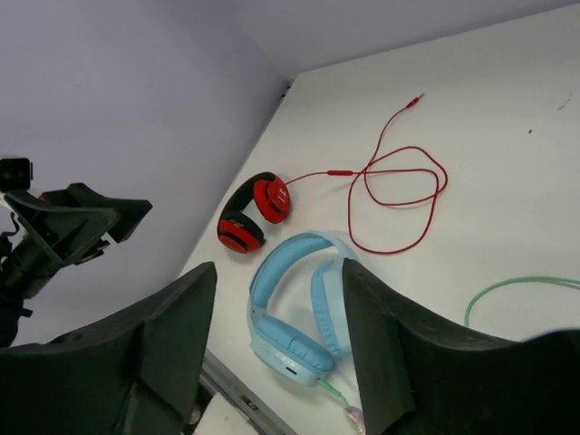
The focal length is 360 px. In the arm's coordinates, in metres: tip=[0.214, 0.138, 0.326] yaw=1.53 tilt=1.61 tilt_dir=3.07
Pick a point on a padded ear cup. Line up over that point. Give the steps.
Padded ear cup: at (283, 335)
Spot straight below the gripper: (496, 418)
Gap right in the image ≈ -0.183 m
Gap up in the image ≈ 0.104 m
Image right, in the arm's axes = (cos(yaw), sin(yaw)) = (cos(1.53), sin(1.53)) = (0.041, 0.999)
Image up, in the arm's axes = (-sin(yaw), cos(yaw)) = (-0.999, 0.041)
Move = gap right × image right + gap up × image up = -0.183 × (0.041, 0.999) + 0.104 × (-0.999, 0.041) = (-0.111, -0.179) m
New position = tip + move = (0.214, 0.138) + (-0.111, -0.179) = (0.103, -0.041) m
Length of the move = √((-0.111)² + (-0.179)²) = 0.211 m
Lined up to begin with (within 0.02 m)? 0.211 ≥ 0.02, so no
